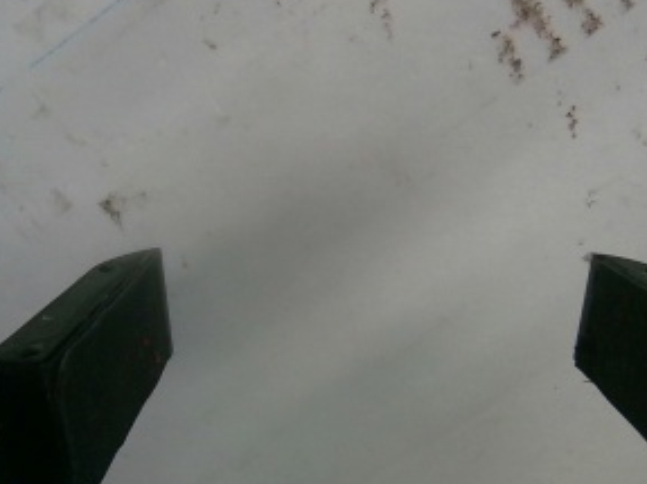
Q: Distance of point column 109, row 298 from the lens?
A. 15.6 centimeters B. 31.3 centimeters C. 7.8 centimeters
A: C
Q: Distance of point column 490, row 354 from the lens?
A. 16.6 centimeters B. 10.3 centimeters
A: A
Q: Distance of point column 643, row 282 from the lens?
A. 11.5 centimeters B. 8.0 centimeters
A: B
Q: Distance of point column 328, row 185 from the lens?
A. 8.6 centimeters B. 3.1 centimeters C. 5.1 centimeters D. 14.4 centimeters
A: D
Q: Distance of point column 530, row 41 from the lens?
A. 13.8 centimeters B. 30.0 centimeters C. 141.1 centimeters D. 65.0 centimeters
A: A
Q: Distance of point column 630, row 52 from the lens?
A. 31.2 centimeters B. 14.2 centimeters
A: B
